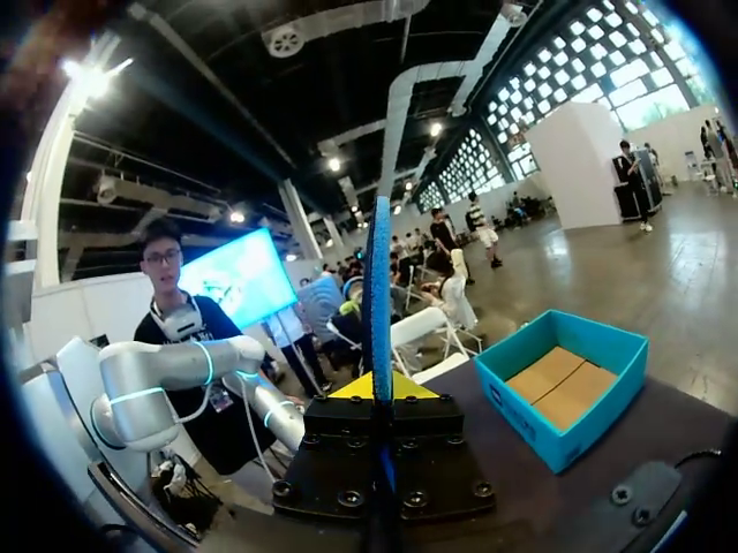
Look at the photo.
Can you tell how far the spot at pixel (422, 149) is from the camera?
664.6cm
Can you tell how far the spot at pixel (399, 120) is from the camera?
501.4cm
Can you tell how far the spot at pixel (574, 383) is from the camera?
44.4cm
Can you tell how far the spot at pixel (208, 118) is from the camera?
262.0cm
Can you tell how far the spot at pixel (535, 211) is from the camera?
599.9cm
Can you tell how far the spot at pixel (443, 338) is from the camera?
212.7cm
